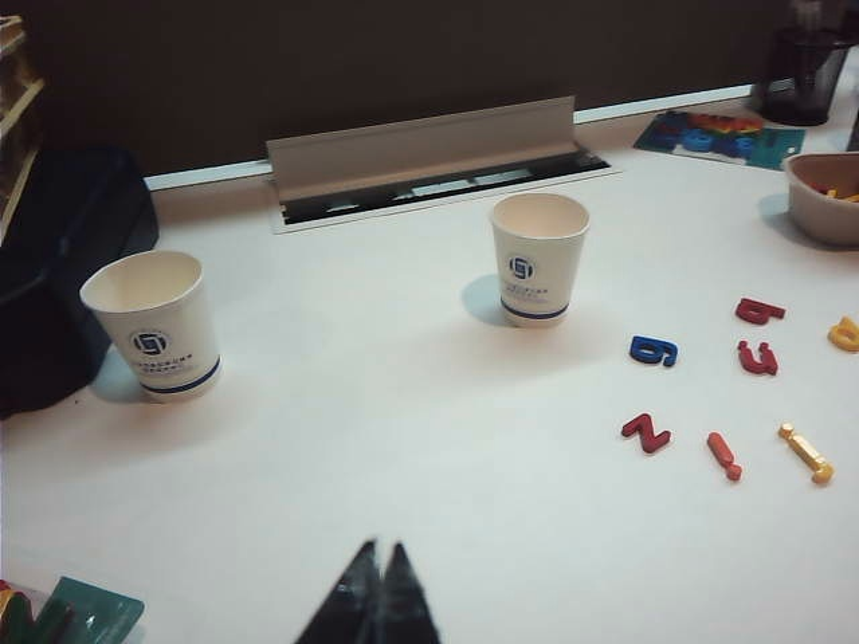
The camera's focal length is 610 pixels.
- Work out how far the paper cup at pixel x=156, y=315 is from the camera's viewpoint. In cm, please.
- 37.0 centimeters
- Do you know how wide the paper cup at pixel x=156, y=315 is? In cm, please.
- 6.3 centimeters
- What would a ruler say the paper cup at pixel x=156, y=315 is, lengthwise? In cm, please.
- 10.1 centimeters
